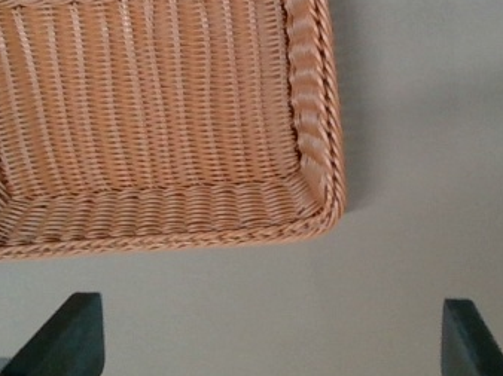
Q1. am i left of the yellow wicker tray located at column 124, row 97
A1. no

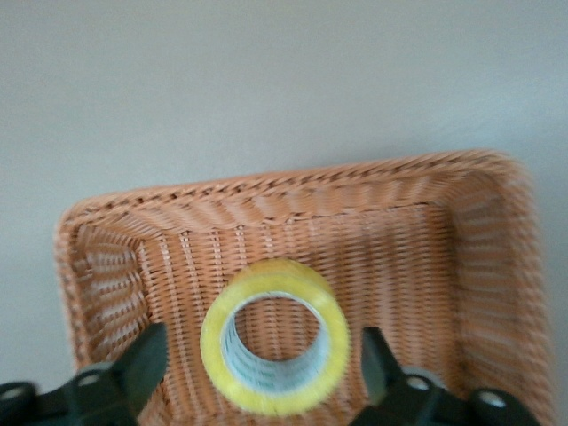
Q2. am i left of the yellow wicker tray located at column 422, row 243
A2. yes

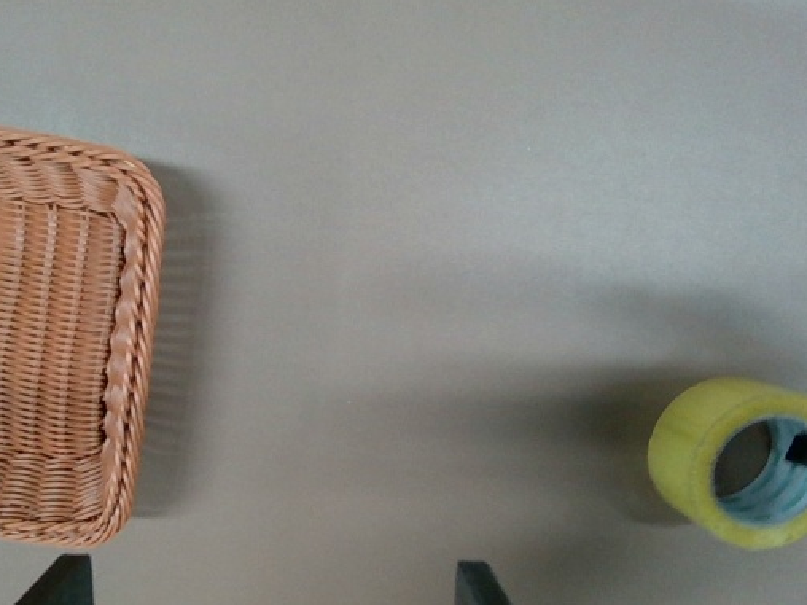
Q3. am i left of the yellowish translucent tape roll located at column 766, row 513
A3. yes

